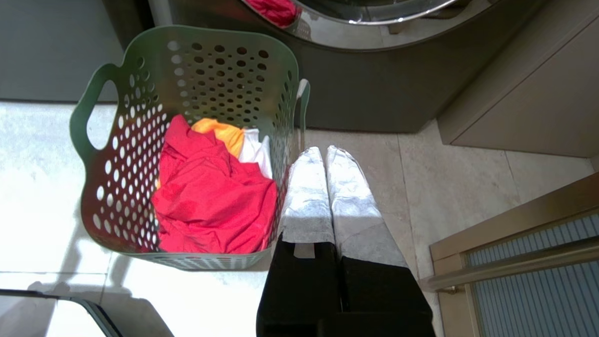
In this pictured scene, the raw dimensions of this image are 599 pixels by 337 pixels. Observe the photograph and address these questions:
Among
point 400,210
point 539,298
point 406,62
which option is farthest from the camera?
point 400,210

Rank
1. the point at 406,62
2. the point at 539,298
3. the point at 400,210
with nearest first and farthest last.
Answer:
the point at 539,298 → the point at 406,62 → the point at 400,210

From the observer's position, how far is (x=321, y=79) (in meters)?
0.69

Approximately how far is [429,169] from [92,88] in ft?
2.63

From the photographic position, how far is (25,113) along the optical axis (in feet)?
2.51

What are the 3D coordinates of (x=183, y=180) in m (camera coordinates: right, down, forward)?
(-0.225, 0.023, 0.619)

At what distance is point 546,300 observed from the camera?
478 mm

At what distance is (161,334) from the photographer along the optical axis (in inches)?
23.87

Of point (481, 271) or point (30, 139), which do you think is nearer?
point (481, 271)

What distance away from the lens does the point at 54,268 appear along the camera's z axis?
2.074 feet

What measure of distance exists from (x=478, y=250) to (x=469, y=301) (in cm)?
10.4

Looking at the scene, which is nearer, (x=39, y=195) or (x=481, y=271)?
(x=481, y=271)

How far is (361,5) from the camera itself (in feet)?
1.75

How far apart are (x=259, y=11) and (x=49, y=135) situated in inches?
23.48

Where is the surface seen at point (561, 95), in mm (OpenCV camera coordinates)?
(588, -163, 720)

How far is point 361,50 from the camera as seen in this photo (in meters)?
0.61

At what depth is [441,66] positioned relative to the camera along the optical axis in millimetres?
665

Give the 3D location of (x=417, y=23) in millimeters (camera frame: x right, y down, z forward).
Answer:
(200, -244, 544)

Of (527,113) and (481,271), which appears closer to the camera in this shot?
(481,271)

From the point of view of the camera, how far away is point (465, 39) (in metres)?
0.60

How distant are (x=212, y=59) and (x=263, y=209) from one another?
0.30 m

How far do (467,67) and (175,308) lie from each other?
2.523ft

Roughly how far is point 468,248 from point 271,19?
582 mm
